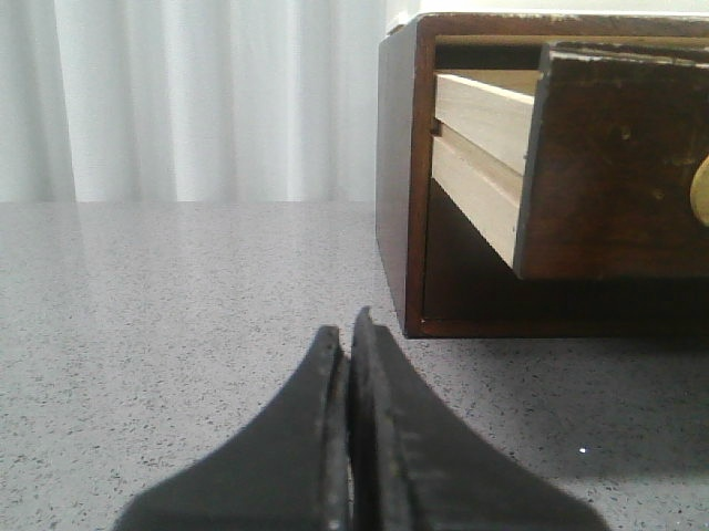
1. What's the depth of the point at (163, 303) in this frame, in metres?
~0.433 m.
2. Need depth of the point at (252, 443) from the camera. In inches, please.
~2.9 in.
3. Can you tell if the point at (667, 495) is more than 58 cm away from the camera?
No.
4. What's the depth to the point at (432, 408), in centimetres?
~8.4 cm.
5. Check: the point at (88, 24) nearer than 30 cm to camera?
No.
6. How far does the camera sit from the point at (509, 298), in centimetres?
~36.7 cm.
